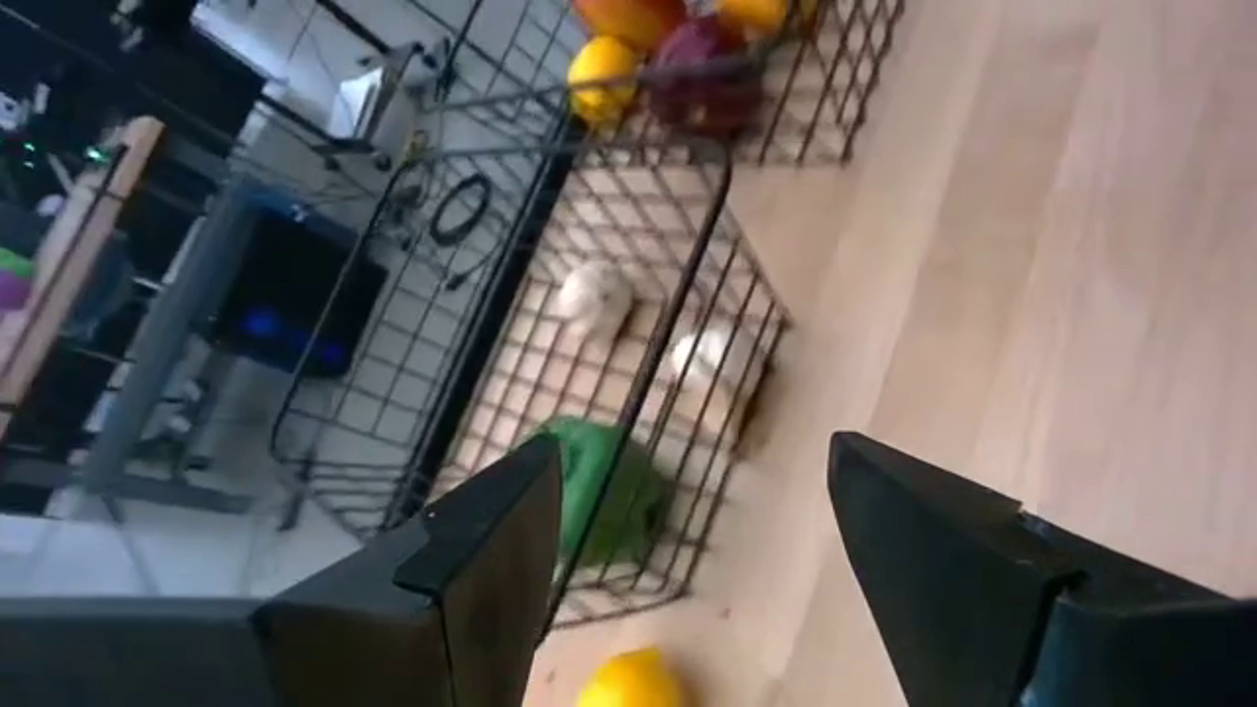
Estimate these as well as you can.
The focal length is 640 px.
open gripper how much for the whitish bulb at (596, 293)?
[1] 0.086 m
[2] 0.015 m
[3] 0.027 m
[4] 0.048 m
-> [4] 0.048 m
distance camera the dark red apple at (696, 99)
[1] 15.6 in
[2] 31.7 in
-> [1] 15.6 in
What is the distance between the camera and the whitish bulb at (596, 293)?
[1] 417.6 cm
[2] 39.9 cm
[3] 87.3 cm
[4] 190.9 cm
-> [2] 39.9 cm
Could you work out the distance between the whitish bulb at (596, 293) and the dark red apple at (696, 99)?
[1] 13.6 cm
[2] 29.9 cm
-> [1] 13.6 cm
